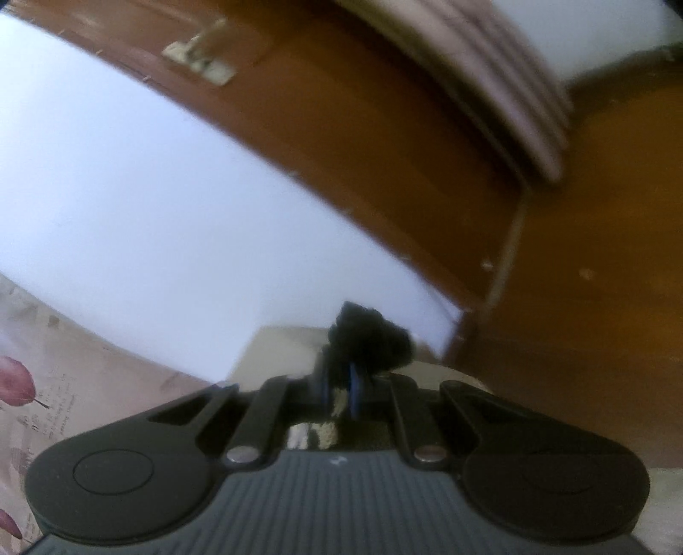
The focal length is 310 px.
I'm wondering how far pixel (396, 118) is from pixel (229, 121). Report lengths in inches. 14.6
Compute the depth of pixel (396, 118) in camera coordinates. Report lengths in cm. 64.2
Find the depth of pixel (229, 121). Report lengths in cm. 50.8
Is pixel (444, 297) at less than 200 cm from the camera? Yes.
